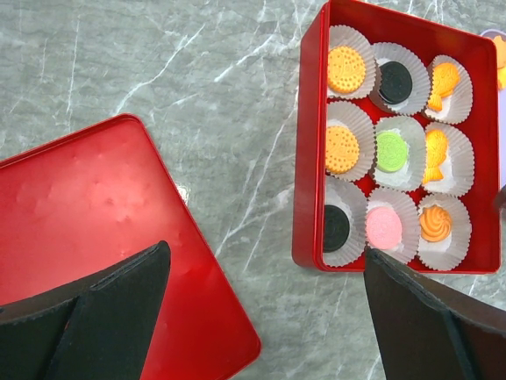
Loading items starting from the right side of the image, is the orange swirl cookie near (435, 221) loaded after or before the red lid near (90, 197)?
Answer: Before
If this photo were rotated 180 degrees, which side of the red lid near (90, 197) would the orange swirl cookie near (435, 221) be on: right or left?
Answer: Left
